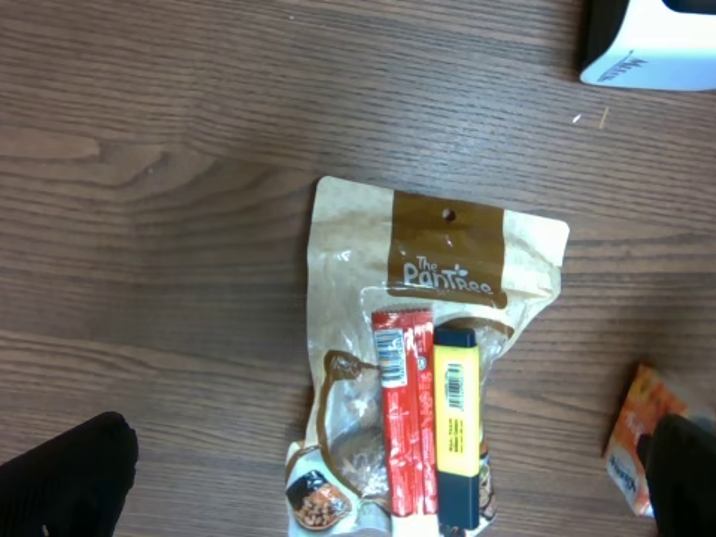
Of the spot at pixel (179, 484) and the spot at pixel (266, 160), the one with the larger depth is the spot at pixel (179, 484).
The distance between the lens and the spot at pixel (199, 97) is 27.9cm.
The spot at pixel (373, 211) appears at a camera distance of 27.1cm.
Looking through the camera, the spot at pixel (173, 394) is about 31.5cm away.
